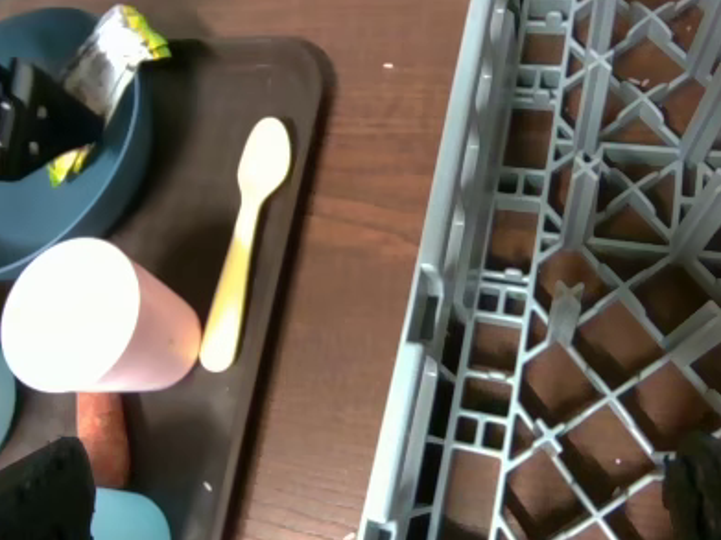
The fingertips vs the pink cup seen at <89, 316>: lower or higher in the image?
lower
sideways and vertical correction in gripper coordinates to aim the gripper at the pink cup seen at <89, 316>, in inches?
left: 5.3, then down: 2.7
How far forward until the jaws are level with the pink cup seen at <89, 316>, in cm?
17.7
